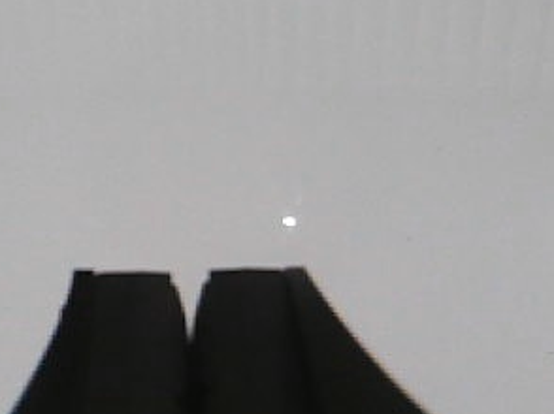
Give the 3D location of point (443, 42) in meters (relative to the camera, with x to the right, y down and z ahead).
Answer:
(0.108, -0.107, 0.610)

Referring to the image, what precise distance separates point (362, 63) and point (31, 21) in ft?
0.770

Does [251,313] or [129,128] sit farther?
[129,128]

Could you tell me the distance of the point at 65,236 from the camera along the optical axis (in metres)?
0.425

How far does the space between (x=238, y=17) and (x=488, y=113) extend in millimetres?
198

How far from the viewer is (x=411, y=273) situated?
0.411 metres

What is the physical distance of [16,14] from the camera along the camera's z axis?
64.4cm

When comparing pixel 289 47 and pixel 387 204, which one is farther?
pixel 289 47

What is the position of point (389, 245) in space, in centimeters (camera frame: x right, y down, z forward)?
(4.9, 1.6, 42.7)

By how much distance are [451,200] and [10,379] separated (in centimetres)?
22.2

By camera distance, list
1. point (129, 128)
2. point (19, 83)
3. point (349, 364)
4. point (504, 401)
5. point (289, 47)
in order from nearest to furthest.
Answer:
point (349, 364), point (504, 401), point (129, 128), point (19, 83), point (289, 47)

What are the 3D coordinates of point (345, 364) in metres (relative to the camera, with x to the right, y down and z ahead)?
(0.007, 0.016, 0.099)

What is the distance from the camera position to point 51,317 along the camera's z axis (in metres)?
0.380

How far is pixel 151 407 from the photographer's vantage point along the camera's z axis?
9.3 centimetres

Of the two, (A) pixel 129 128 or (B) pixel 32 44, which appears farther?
(B) pixel 32 44

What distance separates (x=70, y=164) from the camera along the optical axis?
476 mm

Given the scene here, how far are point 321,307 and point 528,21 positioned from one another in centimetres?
57.1

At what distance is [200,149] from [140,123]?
0.046m

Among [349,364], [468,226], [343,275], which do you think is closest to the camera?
[349,364]

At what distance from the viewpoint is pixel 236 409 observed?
0.096 meters

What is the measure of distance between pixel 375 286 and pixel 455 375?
55mm

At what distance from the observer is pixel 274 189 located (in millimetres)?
462

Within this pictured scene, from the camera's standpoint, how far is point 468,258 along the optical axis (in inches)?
16.58
